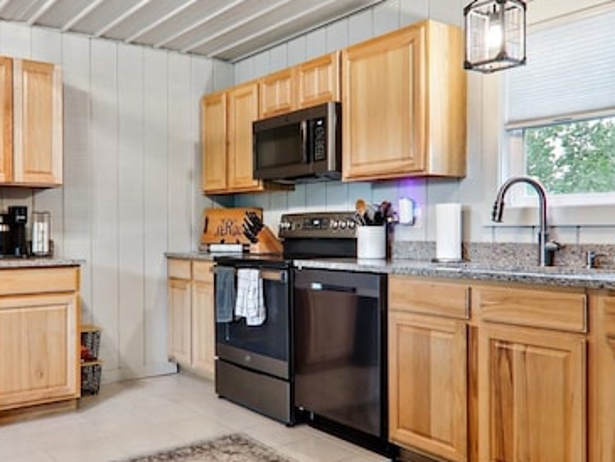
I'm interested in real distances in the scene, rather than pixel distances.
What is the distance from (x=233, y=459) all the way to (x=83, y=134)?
2575 millimetres

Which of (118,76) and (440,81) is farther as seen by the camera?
(118,76)

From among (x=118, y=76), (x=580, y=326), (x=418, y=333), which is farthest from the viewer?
(x=118, y=76)

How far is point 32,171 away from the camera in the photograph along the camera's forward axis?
3.69m

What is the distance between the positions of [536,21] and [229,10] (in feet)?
6.09

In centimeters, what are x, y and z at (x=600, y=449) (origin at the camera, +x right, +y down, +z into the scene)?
(101, 76, 228)

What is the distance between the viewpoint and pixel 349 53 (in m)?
3.68

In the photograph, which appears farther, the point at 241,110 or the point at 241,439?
the point at 241,110

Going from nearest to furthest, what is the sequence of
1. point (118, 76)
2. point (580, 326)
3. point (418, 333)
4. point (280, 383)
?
point (580, 326) → point (418, 333) → point (280, 383) → point (118, 76)

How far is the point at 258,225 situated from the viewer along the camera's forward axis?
4.46 meters

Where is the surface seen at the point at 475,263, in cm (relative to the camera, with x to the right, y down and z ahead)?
(85, 17, 329)

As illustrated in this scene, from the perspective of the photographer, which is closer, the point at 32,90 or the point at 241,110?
the point at 32,90

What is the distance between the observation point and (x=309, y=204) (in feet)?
14.6

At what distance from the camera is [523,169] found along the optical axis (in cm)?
328

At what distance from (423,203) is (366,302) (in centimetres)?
88

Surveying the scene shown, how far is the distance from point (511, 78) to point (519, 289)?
130cm

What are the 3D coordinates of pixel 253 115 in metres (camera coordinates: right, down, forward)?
(-0.40, -0.83, 4.41)

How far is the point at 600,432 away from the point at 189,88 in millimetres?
3789

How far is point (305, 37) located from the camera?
447 centimetres

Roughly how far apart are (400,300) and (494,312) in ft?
1.58

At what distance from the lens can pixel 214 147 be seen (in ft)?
15.7

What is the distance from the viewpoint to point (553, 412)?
240 cm

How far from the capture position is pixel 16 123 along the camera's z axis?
11.9ft
